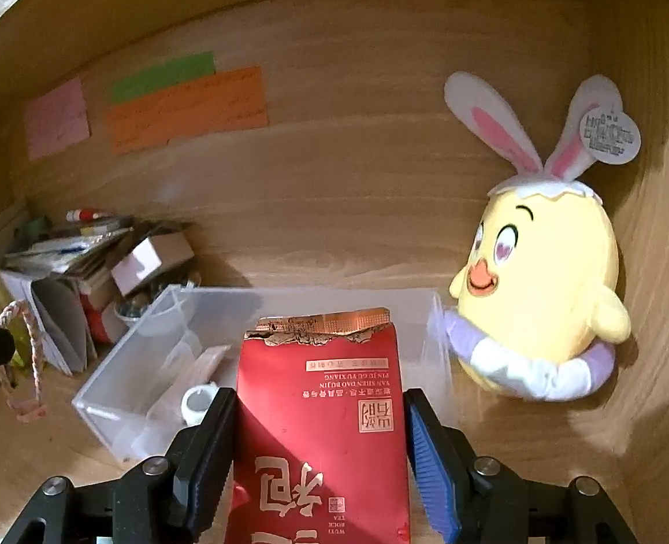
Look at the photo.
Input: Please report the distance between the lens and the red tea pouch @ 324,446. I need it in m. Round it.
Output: I'd estimate 0.09 m.
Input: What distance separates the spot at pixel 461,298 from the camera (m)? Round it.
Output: About 0.28 m.
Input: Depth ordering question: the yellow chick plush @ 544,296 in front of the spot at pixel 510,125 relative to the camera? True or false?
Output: true
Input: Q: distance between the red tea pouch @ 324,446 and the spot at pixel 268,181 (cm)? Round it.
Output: Roughly 31 cm.
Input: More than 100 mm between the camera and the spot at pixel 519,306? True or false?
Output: true
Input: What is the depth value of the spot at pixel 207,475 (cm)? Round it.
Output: The depth is 7 cm.
